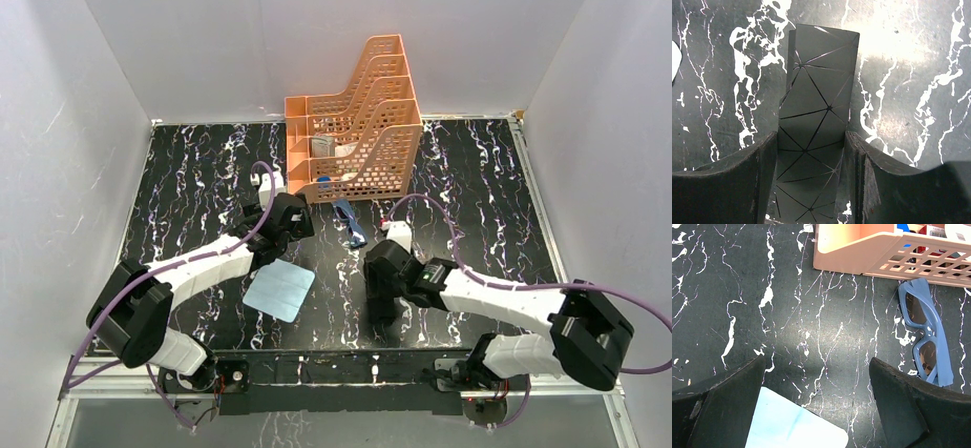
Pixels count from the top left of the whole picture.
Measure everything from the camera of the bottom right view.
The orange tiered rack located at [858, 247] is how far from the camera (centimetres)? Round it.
18 cm
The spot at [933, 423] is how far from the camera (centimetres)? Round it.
7 cm
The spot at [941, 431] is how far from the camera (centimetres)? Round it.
6 cm
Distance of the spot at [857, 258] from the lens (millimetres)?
201 mm
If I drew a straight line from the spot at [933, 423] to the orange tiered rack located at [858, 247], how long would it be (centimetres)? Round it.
17 cm
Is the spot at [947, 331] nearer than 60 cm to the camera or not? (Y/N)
Y
